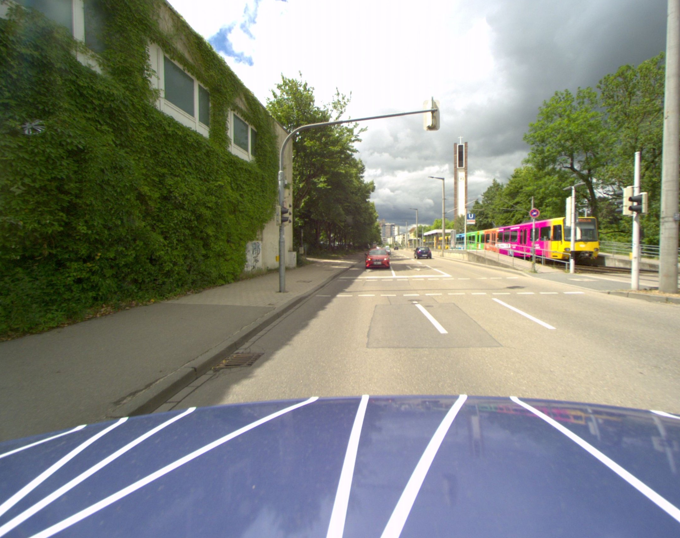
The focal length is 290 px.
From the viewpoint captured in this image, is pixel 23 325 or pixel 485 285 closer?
pixel 23 325

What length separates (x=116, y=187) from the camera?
6485 mm

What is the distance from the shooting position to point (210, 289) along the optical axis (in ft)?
34.0

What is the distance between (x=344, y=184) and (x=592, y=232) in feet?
60.3

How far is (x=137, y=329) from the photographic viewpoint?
590 centimetres

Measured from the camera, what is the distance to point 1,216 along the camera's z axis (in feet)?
16.2

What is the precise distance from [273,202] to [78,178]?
10.1m

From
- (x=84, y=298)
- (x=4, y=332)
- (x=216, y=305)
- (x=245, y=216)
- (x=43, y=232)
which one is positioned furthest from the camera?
(x=245, y=216)

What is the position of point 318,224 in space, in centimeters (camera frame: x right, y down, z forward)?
(-224, -521, 3325)

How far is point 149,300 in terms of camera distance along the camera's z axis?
25.3ft

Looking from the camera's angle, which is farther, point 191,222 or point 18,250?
point 191,222

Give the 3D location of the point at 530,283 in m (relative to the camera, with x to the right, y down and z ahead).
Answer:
(7.85, 0.60, 11.19)

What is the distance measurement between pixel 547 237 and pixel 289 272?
63.1ft

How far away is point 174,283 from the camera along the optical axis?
28.7 ft

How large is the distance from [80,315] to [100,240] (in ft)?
4.80

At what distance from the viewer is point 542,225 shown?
21761 millimetres

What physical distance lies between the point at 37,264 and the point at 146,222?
2.93 metres

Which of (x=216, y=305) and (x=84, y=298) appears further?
(x=216, y=305)

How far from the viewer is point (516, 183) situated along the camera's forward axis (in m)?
37.8

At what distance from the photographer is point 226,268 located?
11.1m

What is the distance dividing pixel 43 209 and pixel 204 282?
4681mm

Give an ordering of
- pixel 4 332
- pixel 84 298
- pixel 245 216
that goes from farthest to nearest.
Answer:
pixel 245 216 > pixel 84 298 > pixel 4 332

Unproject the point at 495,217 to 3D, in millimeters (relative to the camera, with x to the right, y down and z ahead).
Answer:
(24436, -7990, 42482)
